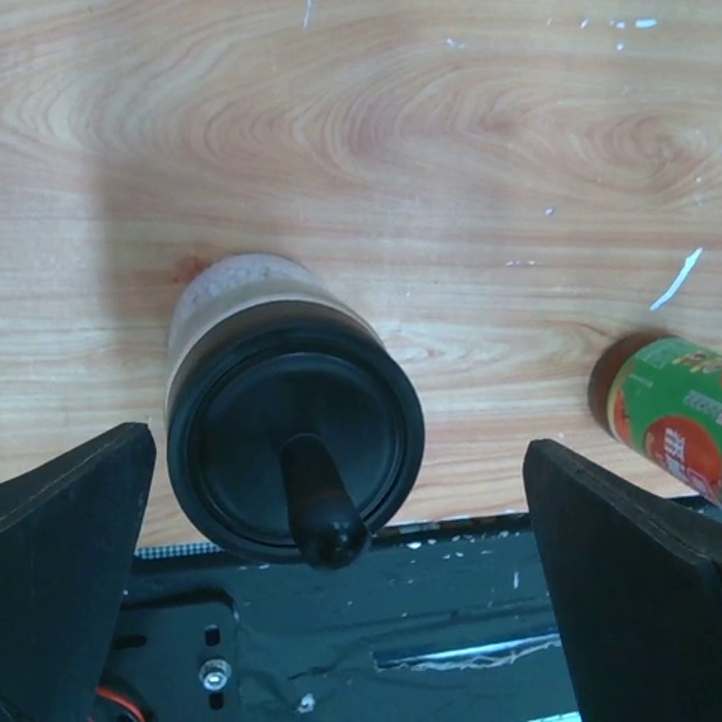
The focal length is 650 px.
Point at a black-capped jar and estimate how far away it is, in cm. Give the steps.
Position in the image: (291, 406)
Endpoints: (164, 404), (423, 416)
Size in the image = sqrt((423 - 164)^2 + (416 - 404)^2) = 259 px
True size ≈ 6.1 cm
Distance from the camera = focal length * true size / size in the image = 650 * 6.1 / 259 = 15.3 cm
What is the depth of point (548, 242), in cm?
26.8
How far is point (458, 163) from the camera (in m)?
0.250
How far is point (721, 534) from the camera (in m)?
0.090
